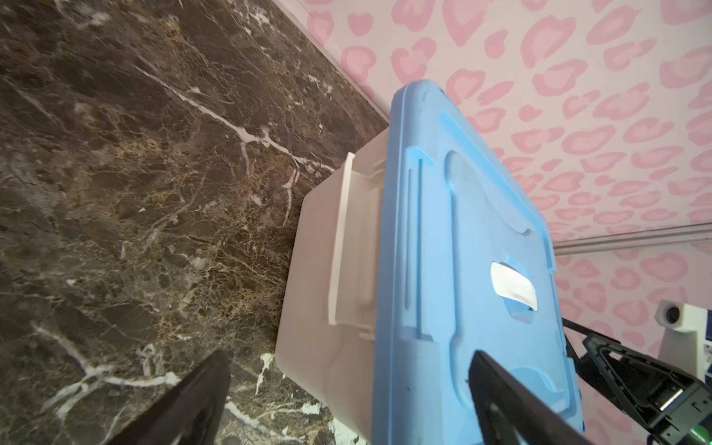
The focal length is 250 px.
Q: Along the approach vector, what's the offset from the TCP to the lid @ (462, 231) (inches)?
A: ~3.7 in.
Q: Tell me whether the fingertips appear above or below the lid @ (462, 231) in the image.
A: Below.
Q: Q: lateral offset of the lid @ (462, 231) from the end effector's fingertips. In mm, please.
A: Right by 84 mm.
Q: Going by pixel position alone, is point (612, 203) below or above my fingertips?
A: Above.
